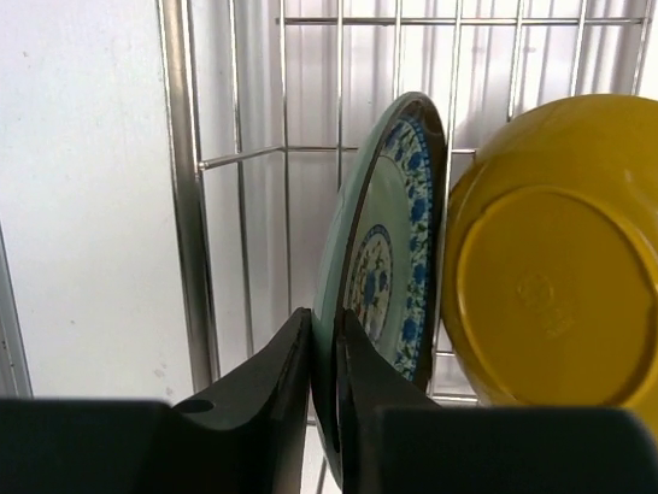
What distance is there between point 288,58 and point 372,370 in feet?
0.702

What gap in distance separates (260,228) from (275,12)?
0.121 metres

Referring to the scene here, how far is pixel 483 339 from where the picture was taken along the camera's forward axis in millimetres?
198

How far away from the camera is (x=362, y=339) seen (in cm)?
11.4

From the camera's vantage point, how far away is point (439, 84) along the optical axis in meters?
0.251

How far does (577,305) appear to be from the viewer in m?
0.161

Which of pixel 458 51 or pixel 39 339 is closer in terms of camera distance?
pixel 458 51

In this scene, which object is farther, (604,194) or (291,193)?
(291,193)

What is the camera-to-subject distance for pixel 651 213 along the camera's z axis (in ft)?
0.454

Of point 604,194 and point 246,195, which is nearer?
point 604,194

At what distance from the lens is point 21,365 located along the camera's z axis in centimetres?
34.5

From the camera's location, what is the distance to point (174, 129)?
27.9 cm

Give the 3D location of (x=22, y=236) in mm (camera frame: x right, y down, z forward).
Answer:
(-203, -7, 318)

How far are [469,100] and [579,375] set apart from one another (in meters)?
0.152

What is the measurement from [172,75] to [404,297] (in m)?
0.185

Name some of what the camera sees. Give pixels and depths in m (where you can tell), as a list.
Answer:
- teal plate (389, 248): 0.199 m
- silver wire rack (175, 152)

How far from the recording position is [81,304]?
0.325 metres

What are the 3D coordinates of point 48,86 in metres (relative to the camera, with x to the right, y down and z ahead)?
(-0.167, -0.096, 0.289)
